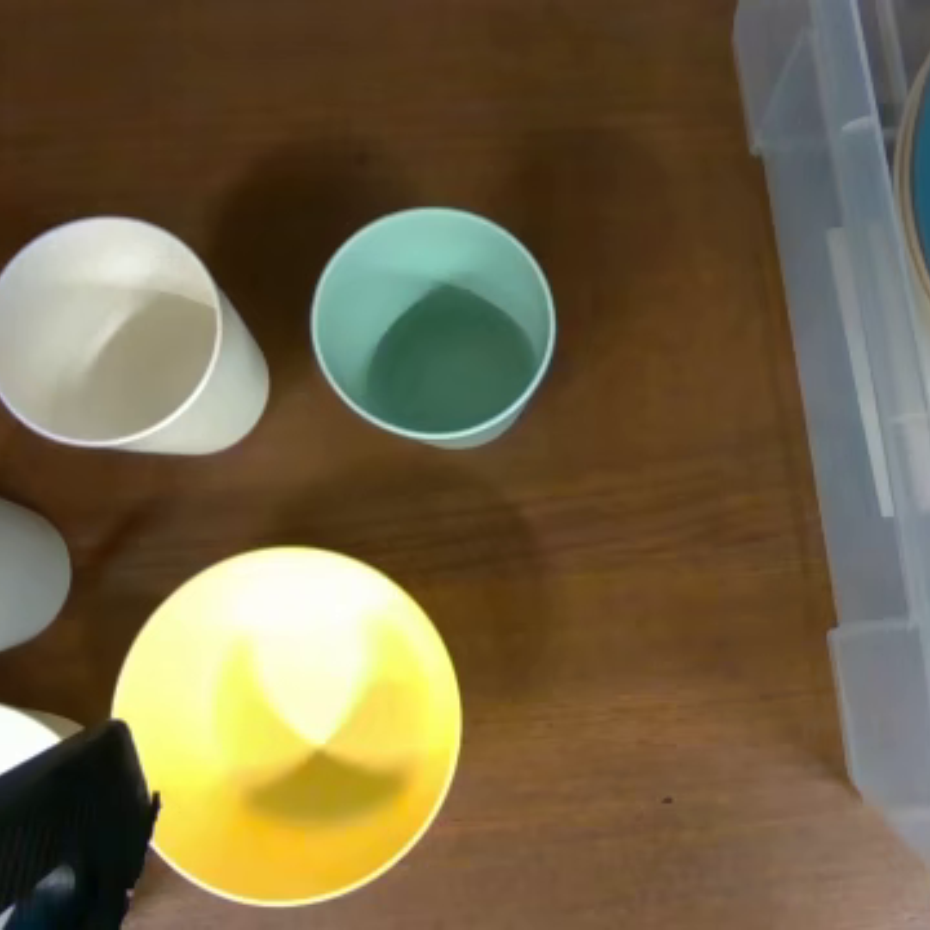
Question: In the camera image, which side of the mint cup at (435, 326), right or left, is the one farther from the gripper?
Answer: left

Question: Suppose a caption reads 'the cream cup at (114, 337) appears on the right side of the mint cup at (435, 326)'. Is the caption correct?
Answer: no

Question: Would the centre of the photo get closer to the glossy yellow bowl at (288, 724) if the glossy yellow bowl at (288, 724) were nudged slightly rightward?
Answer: yes

